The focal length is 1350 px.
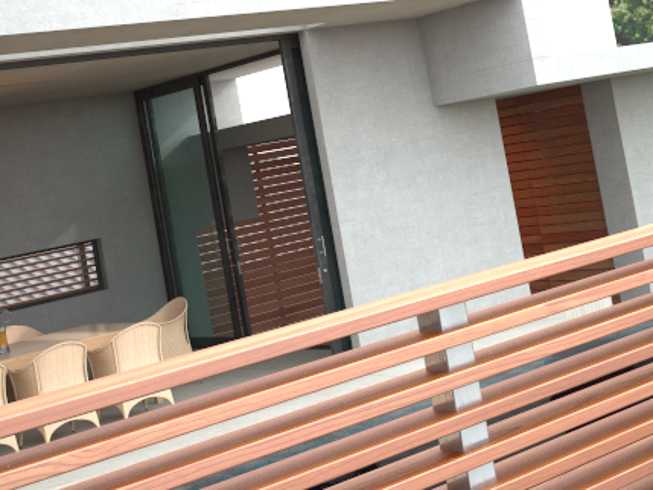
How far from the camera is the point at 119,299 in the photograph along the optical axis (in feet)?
55.2

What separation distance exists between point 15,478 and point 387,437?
809 millimetres

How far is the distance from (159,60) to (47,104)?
350cm

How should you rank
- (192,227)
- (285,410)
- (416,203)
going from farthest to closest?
(192,227) → (416,203) → (285,410)

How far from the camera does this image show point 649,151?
15.5m

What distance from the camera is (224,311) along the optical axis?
16.2 meters

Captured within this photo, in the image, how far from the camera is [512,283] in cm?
303

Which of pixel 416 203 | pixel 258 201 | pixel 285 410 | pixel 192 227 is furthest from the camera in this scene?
pixel 258 201

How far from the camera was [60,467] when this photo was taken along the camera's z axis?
7.85 ft

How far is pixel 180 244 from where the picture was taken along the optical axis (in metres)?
16.8

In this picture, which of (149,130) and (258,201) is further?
(258,201)

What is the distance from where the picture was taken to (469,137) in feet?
45.5

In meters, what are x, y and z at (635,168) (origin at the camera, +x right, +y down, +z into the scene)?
(3.55, -0.87, 15.35)

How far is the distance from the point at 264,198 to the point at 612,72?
6798 mm

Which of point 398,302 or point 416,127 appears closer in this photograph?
point 398,302

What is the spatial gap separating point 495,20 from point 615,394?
32.1ft

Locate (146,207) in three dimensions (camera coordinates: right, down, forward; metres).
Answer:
(-2.23, -0.48, 17.10)

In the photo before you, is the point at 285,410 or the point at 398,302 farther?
the point at 285,410

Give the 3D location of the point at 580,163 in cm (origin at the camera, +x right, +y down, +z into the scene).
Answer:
(307, -97, 1617)

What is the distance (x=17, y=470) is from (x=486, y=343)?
437 inches

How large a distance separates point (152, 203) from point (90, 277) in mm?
1183

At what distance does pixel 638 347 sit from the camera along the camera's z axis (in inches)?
129

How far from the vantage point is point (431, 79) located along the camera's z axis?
44.4 feet
